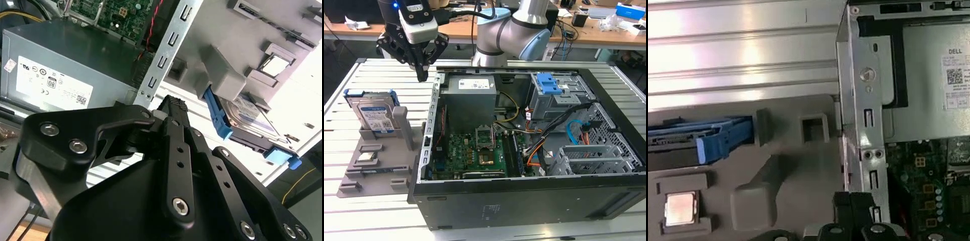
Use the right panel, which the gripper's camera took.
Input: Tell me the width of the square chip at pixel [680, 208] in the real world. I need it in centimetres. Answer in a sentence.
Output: Edge to edge, the square chip at pixel [680, 208] spans 3.4 centimeters.
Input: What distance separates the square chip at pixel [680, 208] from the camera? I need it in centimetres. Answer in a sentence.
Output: The z-distance from the camera to the square chip at pixel [680, 208] is 35.3 centimeters.
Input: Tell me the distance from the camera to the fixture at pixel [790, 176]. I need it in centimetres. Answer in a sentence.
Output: From the look of it, the fixture at pixel [790, 176] is 36.8 centimeters from the camera.
